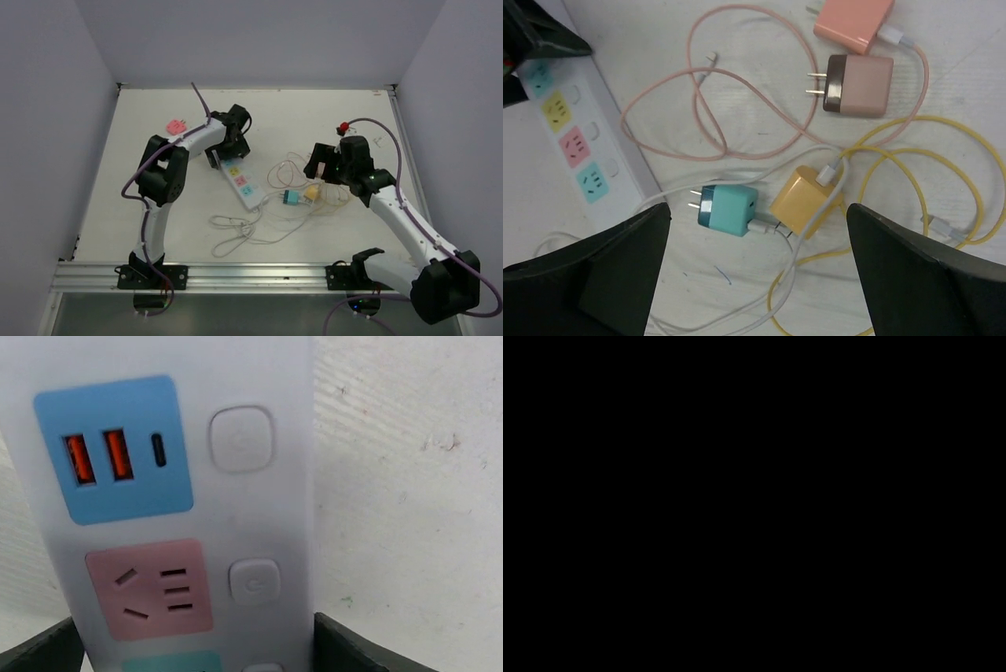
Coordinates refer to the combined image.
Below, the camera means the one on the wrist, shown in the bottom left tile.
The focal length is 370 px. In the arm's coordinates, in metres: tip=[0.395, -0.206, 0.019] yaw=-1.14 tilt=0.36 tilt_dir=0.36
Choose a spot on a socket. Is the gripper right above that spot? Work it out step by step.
Socket: pixel (194, 469)
Spot straight below the gripper: (198, 619)
Gap right in the image: about 0.000 m
Gap up in the image: about 0.067 m
Image right, in the arm's axes = (cos(yaw), sin(yaw)) = (cos(-1.14), sin(-1.14)) = (0.418, -0.909)
Image up, in the arm's axes = (-sin(yaw), cos(yaw)) = (0.909, 0.418)
Move = gap right * image right + gap up * image up = 0.000 * (0.418, -0.909) + 0.067 * (0.909, 0.418) = (0.061, 0.028) m
Goal = tip + move = (0.395, -0.206) + (0.061, 0.028) = (0.456, -0.178) m
Length of the move = sqrt(0.061^2 + 0.028^2) = 0.067 m
Lined up (within 0.02 m)? 0.067 >= 0.02, so no
